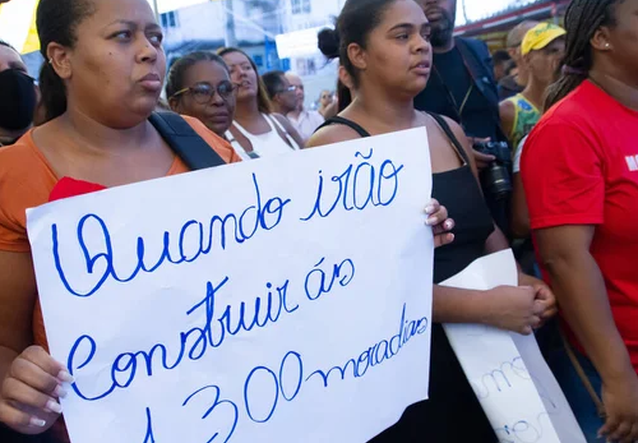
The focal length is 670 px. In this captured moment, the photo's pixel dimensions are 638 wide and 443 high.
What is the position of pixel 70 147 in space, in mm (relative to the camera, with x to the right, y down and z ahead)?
(-465, -138, 1259)

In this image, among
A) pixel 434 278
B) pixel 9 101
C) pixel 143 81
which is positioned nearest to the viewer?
pixel 143 81

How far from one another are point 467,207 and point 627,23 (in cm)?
71

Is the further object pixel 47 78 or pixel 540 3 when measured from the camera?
pixel 540 3

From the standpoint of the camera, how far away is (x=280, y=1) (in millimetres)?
14160

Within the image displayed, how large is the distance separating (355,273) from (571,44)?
1.14m

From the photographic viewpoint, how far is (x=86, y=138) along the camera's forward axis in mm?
1282

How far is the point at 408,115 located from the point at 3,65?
53.0 inches

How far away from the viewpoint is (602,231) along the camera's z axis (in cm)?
180

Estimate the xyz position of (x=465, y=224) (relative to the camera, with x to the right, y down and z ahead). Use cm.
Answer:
(38, 1, 174)

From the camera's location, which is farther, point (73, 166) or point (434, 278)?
point (434, 278)

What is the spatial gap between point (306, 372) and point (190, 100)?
191 centimetres

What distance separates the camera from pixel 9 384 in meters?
1.02

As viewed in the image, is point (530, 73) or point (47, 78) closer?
point (47, 78)

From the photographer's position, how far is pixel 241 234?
1240mm

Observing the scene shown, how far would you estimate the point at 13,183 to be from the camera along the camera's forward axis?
3.79 ft

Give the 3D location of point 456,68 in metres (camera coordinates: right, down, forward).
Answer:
(0.55, -0.61, 2.68)

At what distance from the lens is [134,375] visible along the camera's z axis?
1118 millimetres

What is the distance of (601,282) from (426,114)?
0.69m

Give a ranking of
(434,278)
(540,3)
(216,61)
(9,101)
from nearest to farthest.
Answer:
(434,278), (9,101), (216,61), (540,3)

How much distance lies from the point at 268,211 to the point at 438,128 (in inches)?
33.0

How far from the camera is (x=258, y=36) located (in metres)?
13.6

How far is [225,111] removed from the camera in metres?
2.96
